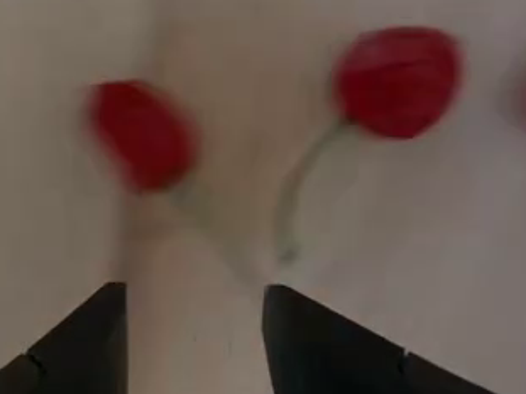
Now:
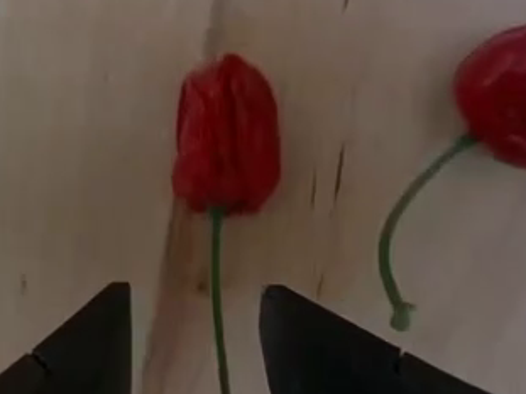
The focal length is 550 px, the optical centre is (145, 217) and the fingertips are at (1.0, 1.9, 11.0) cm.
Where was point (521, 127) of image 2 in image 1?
[379, 109]
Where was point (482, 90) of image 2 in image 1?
[351, 81]
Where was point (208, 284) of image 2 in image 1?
[157, 246]
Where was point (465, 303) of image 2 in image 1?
[351, 249]
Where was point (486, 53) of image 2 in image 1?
[351, 53]
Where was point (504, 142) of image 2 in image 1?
[369, 121]
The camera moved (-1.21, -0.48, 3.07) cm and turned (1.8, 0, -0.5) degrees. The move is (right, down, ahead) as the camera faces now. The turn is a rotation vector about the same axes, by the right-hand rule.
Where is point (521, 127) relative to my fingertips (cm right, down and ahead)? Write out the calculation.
Same point in image 1: (379, 109)
Lens distortion: small
With the camera's turn undone = (379, 109) rotated by (-1.8, 0, 0.5) degrees = (379, 129)
Shift in x = 379 − 521 = -142 px
Pixels from centre = 379 − 145 = 234 px
Depth = (focal length × move right − pixels from centre × move ahead) / shift = (550 × (-1.21) − 234 × 3.07) / (-142) = (-665.5 − 718.38) / (-142) = -1383.88 / (-142) = 9.7 cm
Right of the camera = (x − centre x) × depth / focal length = (521 − 145) × 9.7 / 550 = 6.6 cm
Down from the camera = (y − centre y) × depth / focal length = (127 − 217) × 9.7 / 550 = -1.6 cm
Offset = (right, down, depth) − fingertips = (6.6, -1.6, 9.7) − (1.0, 1.9, 11.0) = (5.6, -3.5, -1.3) cm
Between the fingers? no
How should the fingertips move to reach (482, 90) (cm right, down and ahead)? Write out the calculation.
Same point in image 1: (351, 81)
Lens distortion: small
With the camera's turn undone = (351, 81) rotated by (-1.8, 0, 0.5) degrees = (351, 101)
Shift in x = 351 − 482 = -131 px
Pixels from centre = 351 − 145 = 206 px
Depth = (focal length × move right − pixels from centre × move ahead) / shift = (550 × (-1.21) − 206 × 3.07) / (-131) = (-665.5 − 632.42) / (-131) = -1297.92 / (-131) = 9.9 cm
Right of the camera = (x − centre x) × depth / focal length = (482 − 145) × 9.9 / 550 = 6.1 cm
Down from the camera = (y − centre y) × depth / focal length = (90 − 217) × 9.9 / 550 = -2.3 cm
Offset = (right, down, depth) − fingertips = (6.1, -2.3, 9.9) − (1.0, 1.9, 11.0) = (5.1, -4.2, -1.1) cm
Between the fingers? no
